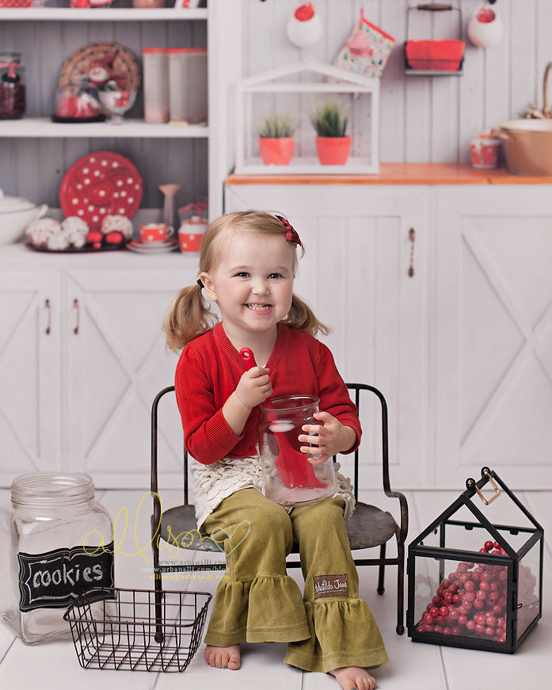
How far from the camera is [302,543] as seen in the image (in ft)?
6.99

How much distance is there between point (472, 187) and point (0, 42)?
1.72 metres

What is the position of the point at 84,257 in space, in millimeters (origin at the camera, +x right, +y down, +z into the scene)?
(-619, -281, 3239)

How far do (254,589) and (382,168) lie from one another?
179 centimetres

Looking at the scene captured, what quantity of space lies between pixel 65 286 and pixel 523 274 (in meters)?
1.45

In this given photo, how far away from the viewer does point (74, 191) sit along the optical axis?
3.49 m

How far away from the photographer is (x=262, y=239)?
2.17m

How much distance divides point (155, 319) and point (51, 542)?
3.56ft

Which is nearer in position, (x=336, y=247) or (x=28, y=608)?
(x=28, y=608)

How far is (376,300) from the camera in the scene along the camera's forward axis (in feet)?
10.5

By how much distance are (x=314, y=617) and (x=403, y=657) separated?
25 cm

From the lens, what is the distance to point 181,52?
3228 millimetres

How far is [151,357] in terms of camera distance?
3.22 m

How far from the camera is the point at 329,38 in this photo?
3.55 m

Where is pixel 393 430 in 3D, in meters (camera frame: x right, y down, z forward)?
(0.38, 0.28, 3.25)

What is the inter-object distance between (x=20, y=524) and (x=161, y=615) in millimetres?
397

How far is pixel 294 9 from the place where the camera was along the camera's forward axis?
353cm

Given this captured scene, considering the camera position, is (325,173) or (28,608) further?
(325,173)

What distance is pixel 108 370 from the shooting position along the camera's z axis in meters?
3.23

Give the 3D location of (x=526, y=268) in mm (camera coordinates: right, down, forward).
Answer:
(788, -242, 3164)

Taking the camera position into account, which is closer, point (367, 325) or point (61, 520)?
point (61, 520)
